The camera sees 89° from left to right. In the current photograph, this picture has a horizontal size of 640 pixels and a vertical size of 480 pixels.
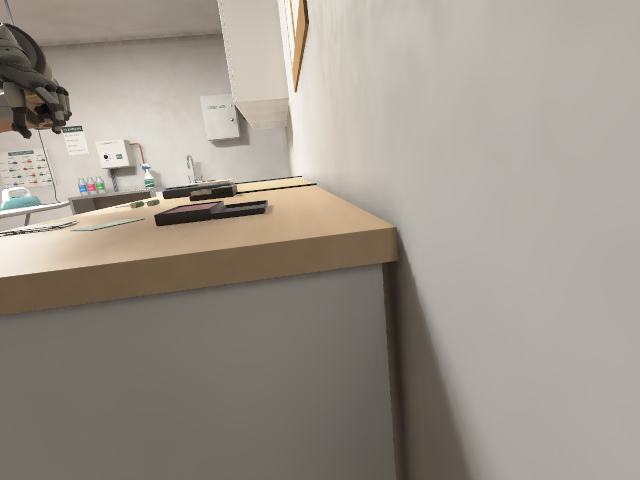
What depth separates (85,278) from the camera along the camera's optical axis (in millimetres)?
251

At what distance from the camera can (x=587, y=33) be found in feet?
0.295

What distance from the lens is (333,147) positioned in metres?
0.543

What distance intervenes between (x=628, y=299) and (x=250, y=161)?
397.4cm

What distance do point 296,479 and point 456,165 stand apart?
33.5 centimetres

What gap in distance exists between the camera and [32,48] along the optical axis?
1.968ft

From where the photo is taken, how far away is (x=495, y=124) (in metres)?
0.133

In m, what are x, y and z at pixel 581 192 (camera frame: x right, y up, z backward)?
(0.079, 0.014, -0.098)

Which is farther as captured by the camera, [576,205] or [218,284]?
[218,284]

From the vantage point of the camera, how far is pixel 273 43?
180.7cm

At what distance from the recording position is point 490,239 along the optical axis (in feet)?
0.479

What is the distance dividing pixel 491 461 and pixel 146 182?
4.013 m

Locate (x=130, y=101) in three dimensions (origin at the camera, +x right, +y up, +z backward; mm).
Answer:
(-2087, 1526, -3563)

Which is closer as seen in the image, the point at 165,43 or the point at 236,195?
the point at 236,195

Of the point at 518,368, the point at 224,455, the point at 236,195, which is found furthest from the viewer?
the point at 236,195

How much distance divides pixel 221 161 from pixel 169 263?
3.814 metres

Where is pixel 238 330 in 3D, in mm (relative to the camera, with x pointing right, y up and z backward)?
(-72, -80, -285)

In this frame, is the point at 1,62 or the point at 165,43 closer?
the point at 1,62

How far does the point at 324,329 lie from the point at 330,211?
155 millimetres

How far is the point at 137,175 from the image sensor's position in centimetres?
373.3

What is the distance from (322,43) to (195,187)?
680 millimetres

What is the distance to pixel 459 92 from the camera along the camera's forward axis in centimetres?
15.5

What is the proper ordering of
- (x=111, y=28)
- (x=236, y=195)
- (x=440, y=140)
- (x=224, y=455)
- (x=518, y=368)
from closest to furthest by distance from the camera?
(x=518, y=368)
(x=440, y=140)
(x=224, y=455)
(x=236, y=195)
(x=111, y=28)
